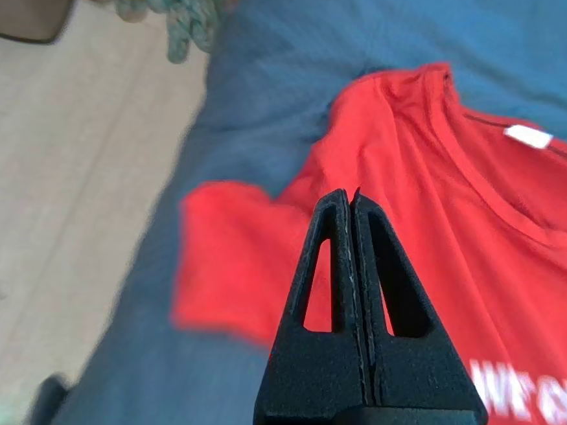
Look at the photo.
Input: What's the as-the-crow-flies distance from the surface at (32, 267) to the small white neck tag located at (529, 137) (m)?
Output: Roughly 0.908 meters
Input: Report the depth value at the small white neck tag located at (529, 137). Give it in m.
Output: Roughly 0.309 meters
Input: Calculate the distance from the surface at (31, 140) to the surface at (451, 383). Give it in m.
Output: Roughly 1.057 meters
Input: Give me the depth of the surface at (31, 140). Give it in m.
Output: Roughly 0.939 meters
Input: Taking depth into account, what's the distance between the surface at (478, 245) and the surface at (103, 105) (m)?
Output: Roughly 0.926 meters
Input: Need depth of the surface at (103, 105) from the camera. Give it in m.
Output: Roughly 0.983 meters
